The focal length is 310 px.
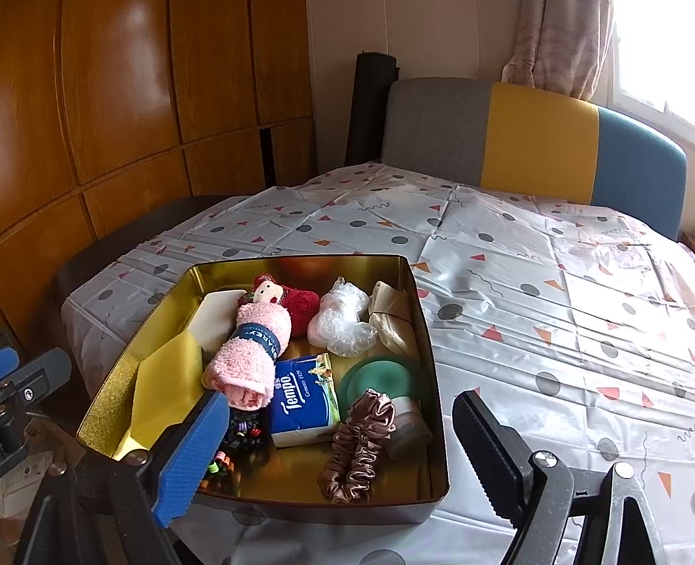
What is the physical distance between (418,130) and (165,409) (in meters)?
1.092

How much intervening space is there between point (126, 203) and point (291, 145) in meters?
0.812

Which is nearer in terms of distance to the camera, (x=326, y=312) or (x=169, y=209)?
(x=326, y=312)

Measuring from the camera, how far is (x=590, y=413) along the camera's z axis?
0.222 m

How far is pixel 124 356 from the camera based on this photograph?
0.782 feet

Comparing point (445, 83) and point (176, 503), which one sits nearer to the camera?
point (176, 503)

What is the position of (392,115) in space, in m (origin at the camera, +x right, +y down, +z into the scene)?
(0.167, -0.621, 1.033)

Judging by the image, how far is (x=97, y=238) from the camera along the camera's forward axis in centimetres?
71.3

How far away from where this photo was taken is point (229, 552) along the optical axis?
0.146m

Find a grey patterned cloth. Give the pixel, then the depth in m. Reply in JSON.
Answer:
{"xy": [520, 307], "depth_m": 0.361}

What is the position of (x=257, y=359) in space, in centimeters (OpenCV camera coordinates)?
(-6.7, 5.6, 22.0)

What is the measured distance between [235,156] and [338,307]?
42.26 inches

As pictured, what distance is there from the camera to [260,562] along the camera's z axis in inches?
5.56

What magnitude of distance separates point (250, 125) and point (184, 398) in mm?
1227

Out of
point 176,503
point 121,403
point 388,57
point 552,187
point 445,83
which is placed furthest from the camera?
point 388,57

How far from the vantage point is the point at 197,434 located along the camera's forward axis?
81mm

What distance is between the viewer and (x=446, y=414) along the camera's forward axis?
0.239 metres

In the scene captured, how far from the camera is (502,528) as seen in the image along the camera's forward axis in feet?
0.487
